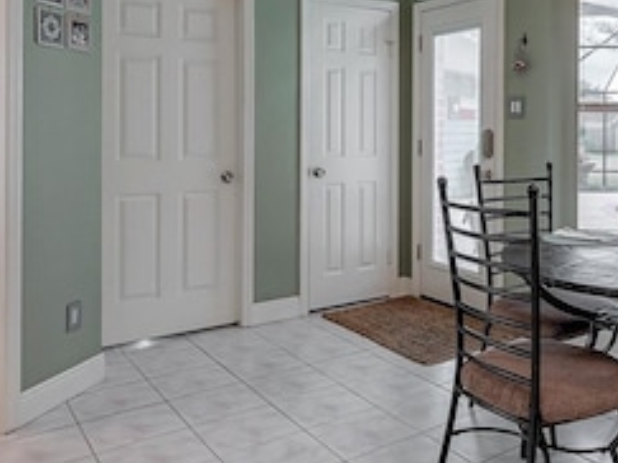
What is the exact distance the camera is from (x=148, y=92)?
4158mm

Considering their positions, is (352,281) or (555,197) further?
(352,281)

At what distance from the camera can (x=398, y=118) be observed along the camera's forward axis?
4.83m

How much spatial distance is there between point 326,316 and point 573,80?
2135 millimetres

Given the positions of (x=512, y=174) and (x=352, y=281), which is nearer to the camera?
(x=512, y=174)

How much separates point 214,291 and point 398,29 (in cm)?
209

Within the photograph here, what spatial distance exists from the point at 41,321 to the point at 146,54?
1.55 meters

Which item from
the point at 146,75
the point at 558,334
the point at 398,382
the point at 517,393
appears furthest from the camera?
the point at 146,75

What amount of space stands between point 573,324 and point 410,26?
109 inches

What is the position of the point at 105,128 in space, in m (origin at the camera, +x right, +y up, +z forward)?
(-1.03, 0.58, 4.07)

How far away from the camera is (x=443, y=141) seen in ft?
15.0

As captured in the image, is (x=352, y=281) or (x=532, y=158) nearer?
(x=532, y=158)

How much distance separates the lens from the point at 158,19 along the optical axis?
13.5 feet

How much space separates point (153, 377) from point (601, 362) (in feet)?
7.66

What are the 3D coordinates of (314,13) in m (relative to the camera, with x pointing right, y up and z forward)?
(0.04, 1.40, 4.43)

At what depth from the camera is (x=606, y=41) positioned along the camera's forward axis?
3545 millimetres

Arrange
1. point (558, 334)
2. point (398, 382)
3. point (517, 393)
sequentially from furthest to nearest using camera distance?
point (398, 382) → point (558, 334) → point (517, 393)

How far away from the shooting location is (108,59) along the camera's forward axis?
4.02m

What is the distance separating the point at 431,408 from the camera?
3.07 metres

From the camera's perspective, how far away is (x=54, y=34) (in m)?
3.25

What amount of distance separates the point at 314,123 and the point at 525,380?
2863mm

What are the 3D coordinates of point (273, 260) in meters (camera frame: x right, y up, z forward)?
(-0.17, -0.15, 4.53)

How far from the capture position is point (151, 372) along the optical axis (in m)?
3.85
